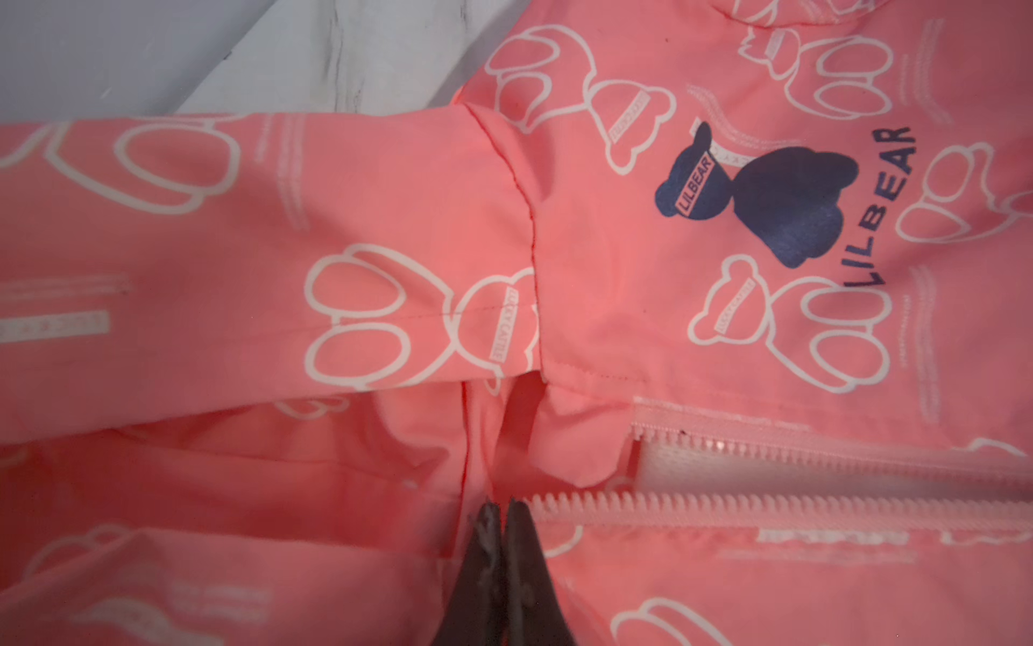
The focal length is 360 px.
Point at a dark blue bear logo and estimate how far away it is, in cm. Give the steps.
Location: (787, 187)
Edge pixels: (671, 168), (843, 219)
Span in the image = √((843 − 671)² + (219 − 168)²) = 179 px
Physical span ≈ 6.7 cm
Depth = focal length × physical span / span in the image = 360 × 6.7 / 179 = 13.5 cm
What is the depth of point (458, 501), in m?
0.104
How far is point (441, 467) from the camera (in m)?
0.105
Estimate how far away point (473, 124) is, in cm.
11.9
